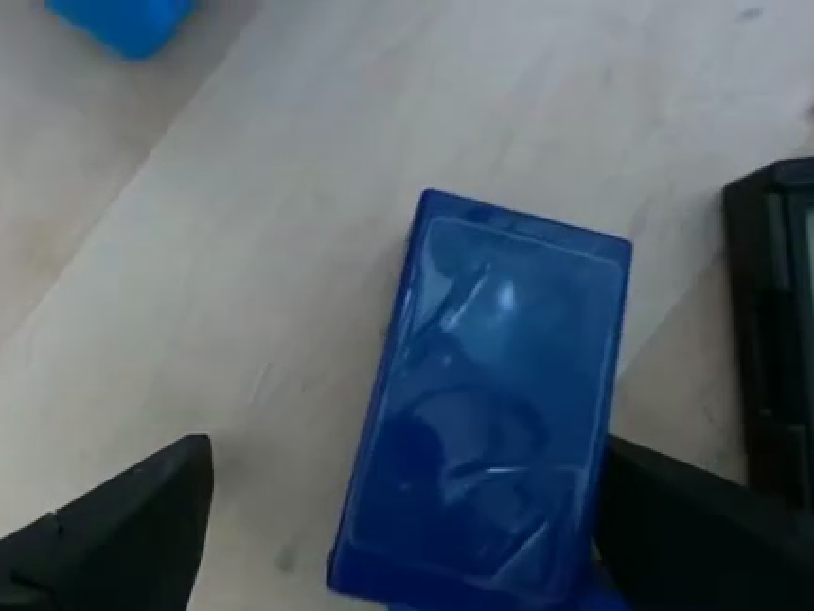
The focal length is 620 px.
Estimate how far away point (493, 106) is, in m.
0.12
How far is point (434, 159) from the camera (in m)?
0.12
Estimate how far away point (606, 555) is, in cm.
9.7
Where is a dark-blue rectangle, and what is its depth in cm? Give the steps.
Position in the image: (487, 417)
Endpoints: (376, 389), (602, 445)
Size in pixels = sqrt((602 - 376)^2 + (445 - 389)^2) = 233 px
Real size: about 3.3 cm
Depth = focal length * real size / size in pixels = 620 * 3.3 / 233 = 8.8 cm
